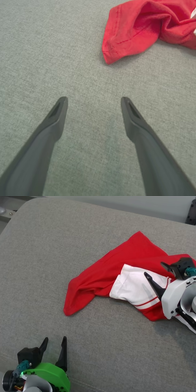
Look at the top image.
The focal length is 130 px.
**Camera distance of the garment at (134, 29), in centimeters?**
approximately 16.4 cm

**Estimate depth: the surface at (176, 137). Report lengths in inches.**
approximately 5.1 in

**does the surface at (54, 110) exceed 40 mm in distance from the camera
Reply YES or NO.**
YES

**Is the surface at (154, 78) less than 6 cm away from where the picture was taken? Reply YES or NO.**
NO

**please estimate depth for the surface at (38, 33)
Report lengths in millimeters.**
approximately 159 mm

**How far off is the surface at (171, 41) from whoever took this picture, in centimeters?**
approximately 18.5 cm

